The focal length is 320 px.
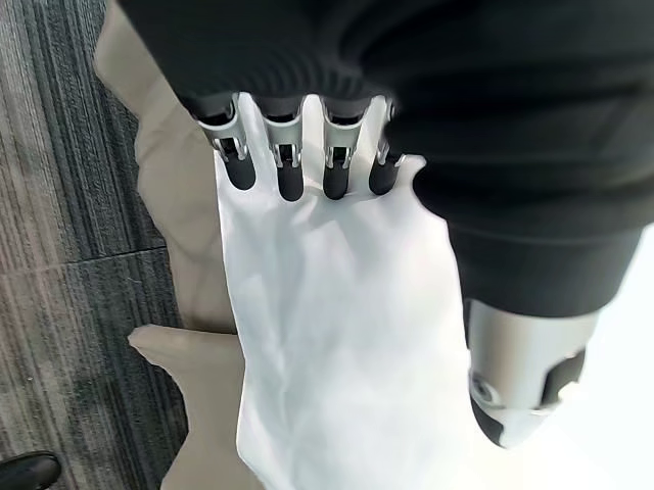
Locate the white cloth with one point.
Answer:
(337, 337)

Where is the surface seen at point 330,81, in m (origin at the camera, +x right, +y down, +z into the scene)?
(-0.001, -0.040, 0.070)

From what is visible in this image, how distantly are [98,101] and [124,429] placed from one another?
0.506 m

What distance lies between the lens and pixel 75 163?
1.504 feet

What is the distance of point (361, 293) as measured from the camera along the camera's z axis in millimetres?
156

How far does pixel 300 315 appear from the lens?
16.7cm

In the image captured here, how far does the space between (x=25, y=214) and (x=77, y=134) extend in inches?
5.24

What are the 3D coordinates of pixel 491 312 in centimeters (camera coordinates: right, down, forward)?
(3.6, 1.1, 7.3)

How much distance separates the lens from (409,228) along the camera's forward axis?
0.476 ft

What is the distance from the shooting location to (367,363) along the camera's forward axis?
15.9cm

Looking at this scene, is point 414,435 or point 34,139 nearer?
point 414,435

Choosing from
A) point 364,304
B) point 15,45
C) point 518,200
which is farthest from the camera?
point 15,45

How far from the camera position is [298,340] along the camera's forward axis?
17.0 cm

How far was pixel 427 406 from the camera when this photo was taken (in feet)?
0.508

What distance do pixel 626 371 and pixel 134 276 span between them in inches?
22.87

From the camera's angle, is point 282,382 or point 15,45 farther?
point 15,45

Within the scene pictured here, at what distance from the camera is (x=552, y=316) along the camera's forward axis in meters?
0.064

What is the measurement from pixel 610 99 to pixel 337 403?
15.8 cm
